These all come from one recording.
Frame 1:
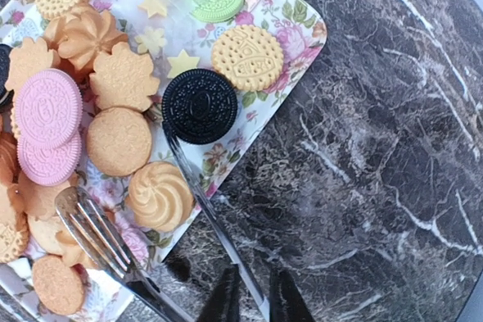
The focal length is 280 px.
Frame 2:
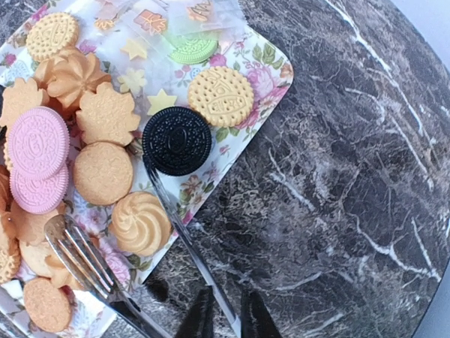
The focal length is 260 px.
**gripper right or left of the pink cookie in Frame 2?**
Right.

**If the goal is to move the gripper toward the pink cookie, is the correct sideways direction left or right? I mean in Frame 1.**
Left.

